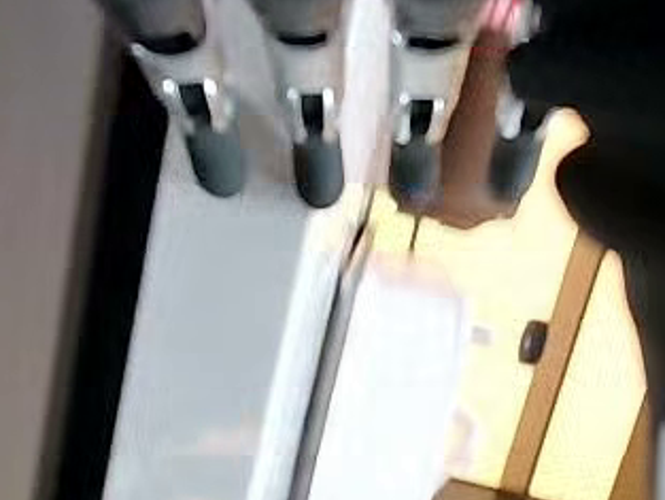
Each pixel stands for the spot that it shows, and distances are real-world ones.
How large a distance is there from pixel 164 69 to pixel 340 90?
4.0cm

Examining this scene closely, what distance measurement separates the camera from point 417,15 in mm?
126

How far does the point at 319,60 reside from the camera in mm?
133

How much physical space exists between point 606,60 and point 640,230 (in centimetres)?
1.5

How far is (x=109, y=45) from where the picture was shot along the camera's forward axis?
0.169 metres

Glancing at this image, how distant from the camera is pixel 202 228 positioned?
0.176m

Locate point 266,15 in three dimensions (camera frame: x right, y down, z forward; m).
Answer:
(-0.011, -0.038, 0.124)

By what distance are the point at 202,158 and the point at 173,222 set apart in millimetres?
38

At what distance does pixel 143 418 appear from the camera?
18.6cm

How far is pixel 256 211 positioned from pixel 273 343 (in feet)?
0.116

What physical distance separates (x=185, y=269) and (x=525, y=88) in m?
0.125

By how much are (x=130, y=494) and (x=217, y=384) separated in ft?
0.142

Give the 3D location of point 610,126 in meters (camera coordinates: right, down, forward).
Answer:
(0.025, -0.011, 0.062)

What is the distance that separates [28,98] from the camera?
16.3cm

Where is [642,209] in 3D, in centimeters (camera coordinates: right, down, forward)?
(2.9, -0.4, 6.1)

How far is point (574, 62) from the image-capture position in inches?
2.47

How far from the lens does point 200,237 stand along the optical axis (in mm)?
177

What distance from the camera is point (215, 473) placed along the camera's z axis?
0.189 meters
